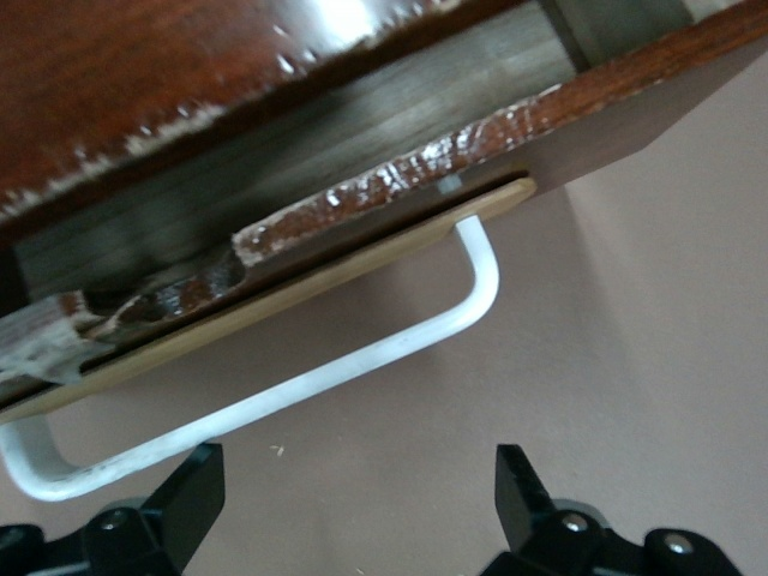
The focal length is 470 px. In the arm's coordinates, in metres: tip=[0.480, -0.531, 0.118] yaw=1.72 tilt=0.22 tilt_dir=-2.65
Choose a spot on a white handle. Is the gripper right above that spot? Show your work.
White handle: pixel (39, 468)
Where the gripper would land: (387, 416)
Error right in the picture ≈ -0.094 m
Error up in the picture ≈ 0.007 m, after correcting for the viewing angle (in raw pixels, the point is below the landing spot)
Picture right, in the arm's axes = (cos(yaw), sin(yaw)) = (cos(1.72), sin(1.72)) = (-0.149, 0.989)
Picture up, in the arm's axes = (-sin(yaw), cos(yaw)) = (-0.989, -0.149)
Move = error right × picture right + error up × picture up = -0.094 × (-0.149, 0.989) + 0.007 × (-0.989, -0.149) = (0.007, -0.094) m
Goal = tip + move = (0.480, -0.531) + (0.007, -0.094) = (0.487, -0.625) m
Distance to move = √(0.007² + (-0.094)²) = 0.094 m
Lined up (within 0.02 m)? 0.094 ≥ 0.02, so no
